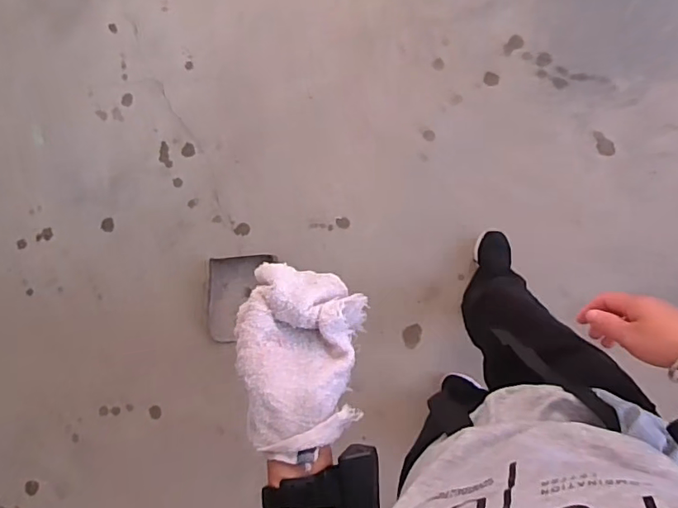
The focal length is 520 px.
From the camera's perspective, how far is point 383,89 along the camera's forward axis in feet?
4.91

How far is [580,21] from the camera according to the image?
4.788 feet

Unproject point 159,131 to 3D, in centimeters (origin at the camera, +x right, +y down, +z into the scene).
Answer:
(-55.6, -38.0, 162.3)

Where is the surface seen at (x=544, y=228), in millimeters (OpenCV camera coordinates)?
(556, -69, 1373)

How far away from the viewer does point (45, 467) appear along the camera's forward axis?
1591mm

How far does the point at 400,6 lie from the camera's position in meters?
1.49

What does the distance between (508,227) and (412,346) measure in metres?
0.42

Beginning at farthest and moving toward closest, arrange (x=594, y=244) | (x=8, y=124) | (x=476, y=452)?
(x=8, y=124) > (x=594, y=244) > (x=476, y=452)

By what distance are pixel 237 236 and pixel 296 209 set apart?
0.636 ft

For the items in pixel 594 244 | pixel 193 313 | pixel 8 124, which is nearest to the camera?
pixel 594 244

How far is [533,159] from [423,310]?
0.51 metres

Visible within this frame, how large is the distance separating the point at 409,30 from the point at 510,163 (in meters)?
0.49

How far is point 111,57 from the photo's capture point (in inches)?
65.16

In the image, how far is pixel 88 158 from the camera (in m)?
1.66

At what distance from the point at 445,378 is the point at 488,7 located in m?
1.04

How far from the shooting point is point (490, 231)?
1372 millimetres

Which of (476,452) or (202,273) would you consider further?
(202,273)

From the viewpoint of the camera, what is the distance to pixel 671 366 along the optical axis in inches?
17.44

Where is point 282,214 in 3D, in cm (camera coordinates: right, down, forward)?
(-16.5, -11.7, 153.3)

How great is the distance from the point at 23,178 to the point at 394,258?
121.9 centimetres

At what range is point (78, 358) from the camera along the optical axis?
1569 mm

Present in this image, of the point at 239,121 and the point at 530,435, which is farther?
the point at 239,121

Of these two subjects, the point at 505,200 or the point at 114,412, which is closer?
the point at 505,200
